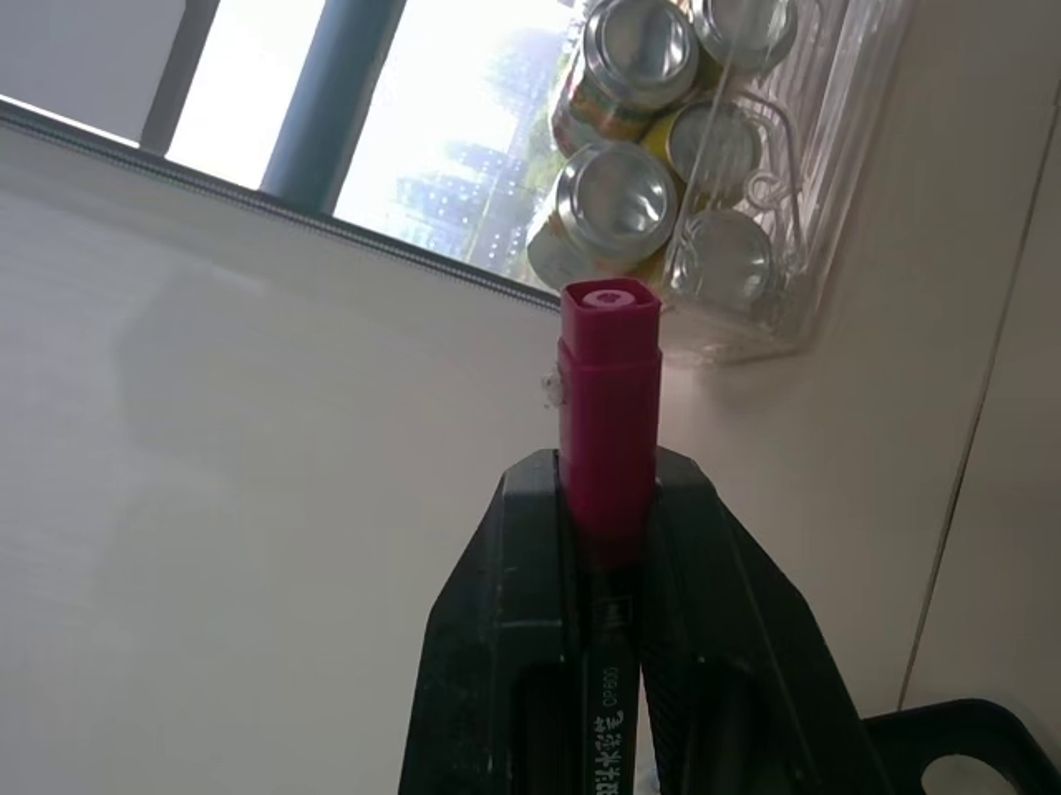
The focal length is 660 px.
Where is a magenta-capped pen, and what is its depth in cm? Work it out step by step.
Pixel: (609, 399)
Opposite edges: (559, 421), (658, 421)
Size in pixels = 658 - 559 = 99 px
True size: about 1.1 cm
Depth = focal length * true size / size in pixels = 660 * 1.1 / 99 = 7.3 cm
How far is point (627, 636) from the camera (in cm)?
7.8
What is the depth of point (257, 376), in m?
0.613
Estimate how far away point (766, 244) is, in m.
0.300
